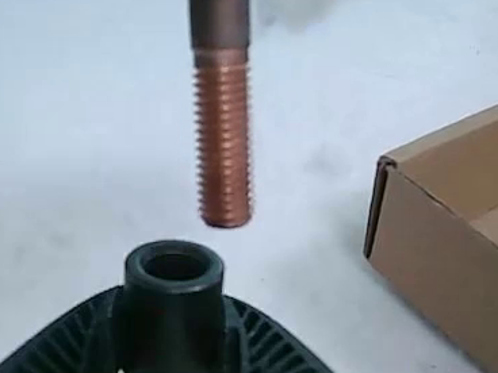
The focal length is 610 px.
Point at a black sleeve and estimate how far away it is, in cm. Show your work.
Position in the image: (173, 337)
Edge pixels: (118, 339), (223, 339)
Span in pixels = 223 - 118 = 105 px
Real span ~ 2.2 cm
Distance from the camera = focal length * real span / span in pixels = 610 * 2.2 / 105 = 12.8 cm
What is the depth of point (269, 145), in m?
0.266
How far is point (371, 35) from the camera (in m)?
0.334
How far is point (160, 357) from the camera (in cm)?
12.0
